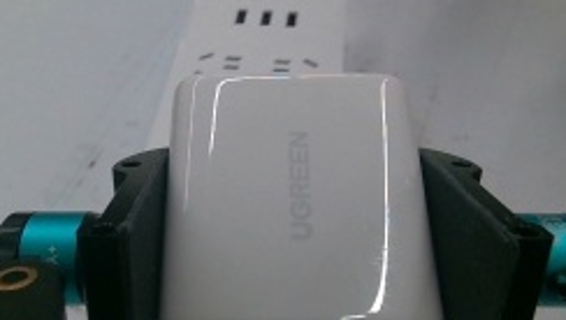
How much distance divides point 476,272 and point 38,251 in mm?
61

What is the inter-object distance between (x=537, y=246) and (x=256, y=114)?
4.7 cm

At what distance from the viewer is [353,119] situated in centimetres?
8.9

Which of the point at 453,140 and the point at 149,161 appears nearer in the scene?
the point at 149,161

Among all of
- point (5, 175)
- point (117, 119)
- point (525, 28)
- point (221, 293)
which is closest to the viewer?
point (221, 293)

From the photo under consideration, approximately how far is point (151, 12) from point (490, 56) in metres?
0.21

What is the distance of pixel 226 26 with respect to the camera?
0.28m

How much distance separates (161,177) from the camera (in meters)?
0.08

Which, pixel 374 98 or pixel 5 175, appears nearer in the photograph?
pixel 374 98

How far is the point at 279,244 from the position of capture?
7.7 cm

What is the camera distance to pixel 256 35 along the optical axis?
273 millimetres

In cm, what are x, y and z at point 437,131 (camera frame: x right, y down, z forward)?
(8.0, -1.5, 27.1)

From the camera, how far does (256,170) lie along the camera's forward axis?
8.3 cm

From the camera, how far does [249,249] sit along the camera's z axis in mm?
77

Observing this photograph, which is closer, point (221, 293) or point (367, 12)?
point (221, 293)

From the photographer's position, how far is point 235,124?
0.285 ft

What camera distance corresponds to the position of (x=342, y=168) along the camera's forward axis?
8.4 cm

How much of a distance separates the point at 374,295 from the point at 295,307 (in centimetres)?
1.2

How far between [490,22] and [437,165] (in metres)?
0.28

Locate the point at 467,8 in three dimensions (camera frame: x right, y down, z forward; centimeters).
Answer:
(11.7, -9.7, 33.5)

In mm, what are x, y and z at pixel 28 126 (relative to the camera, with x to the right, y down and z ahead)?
(-142, -19, 273)

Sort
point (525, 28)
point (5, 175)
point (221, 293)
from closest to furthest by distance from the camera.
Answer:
point (221, 293)
point (5, 175)
point (525, 28)
